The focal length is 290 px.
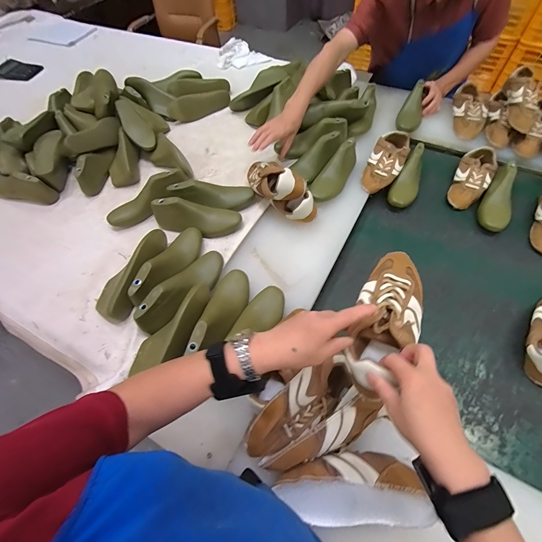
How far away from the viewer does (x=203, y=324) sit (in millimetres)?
537

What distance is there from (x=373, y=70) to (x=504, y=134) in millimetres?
559

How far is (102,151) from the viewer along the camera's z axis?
0.863 metres

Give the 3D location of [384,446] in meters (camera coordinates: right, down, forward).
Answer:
(0.193, 0.298, 0.490)

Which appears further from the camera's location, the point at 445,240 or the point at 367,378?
the point at 445,240

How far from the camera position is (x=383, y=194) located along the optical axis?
2.795 ft

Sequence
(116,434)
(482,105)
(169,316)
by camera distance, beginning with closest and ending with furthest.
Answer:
(116,434) → (169,316) → (482,105)

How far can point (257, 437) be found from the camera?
448mm

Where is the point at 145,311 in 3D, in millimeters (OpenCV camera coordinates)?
(-249, 80, 570)

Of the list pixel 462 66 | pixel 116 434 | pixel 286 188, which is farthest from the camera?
pixel 462 66

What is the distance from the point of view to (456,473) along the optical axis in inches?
9.99

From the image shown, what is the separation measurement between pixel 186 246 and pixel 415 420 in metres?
0.577

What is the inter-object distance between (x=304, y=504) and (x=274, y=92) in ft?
3.498

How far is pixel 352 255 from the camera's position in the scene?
2.466 feet

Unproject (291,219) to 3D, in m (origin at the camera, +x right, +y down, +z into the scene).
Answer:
(0.051, -0.131, 0.734)

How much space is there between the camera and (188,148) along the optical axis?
95.2cm

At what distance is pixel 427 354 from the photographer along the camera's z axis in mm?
338

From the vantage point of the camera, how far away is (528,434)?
0.534m

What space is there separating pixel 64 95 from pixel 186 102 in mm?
425

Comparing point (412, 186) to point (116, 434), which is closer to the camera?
point (116, 434)

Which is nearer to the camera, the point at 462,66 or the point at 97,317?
the point at 97,317

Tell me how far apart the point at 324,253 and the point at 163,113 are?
31.03 inches

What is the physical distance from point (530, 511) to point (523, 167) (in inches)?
35.29
